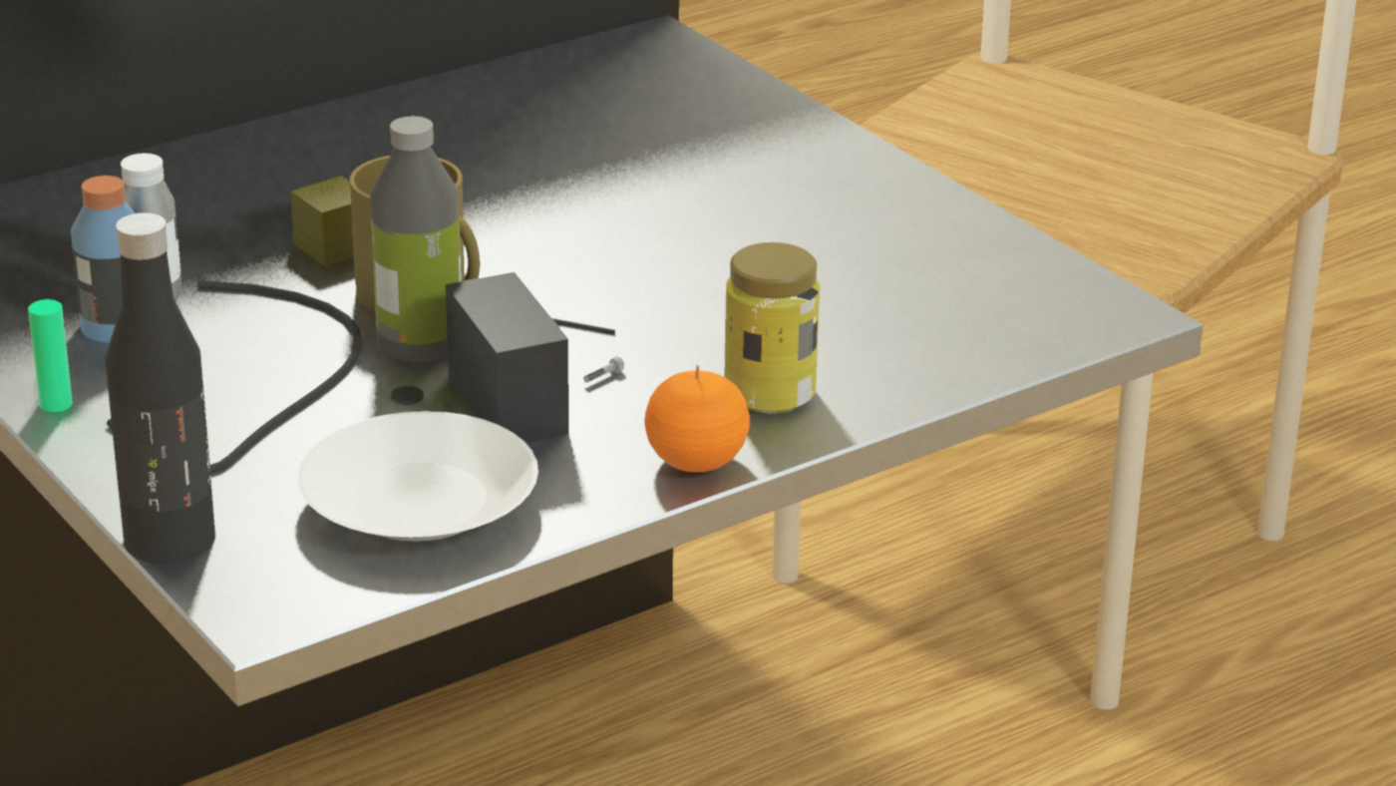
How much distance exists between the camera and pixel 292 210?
89.18 inches

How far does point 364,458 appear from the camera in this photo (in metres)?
1.98

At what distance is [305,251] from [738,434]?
47.0 centimetres

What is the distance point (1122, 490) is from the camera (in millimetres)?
2746

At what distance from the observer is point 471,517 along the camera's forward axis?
1932mm

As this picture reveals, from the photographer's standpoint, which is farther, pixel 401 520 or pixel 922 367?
pixel 922 367

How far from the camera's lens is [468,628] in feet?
9.44

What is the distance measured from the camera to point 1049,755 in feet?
9.21

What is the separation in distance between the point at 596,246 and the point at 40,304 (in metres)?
0.46

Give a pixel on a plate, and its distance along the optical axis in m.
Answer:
(418, 475), 1.977 m

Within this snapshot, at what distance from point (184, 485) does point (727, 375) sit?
410 mm

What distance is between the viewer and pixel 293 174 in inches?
94.12

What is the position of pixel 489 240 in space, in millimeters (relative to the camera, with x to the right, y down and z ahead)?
(-165, -120, 2291)

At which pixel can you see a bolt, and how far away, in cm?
(613, 366), 210.4 cm

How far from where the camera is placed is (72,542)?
2557 mm

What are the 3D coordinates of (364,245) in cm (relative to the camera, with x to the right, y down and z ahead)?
(-24.8, -10.9, 216.5)

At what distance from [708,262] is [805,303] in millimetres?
253

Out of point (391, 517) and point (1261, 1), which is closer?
point (391, 517)
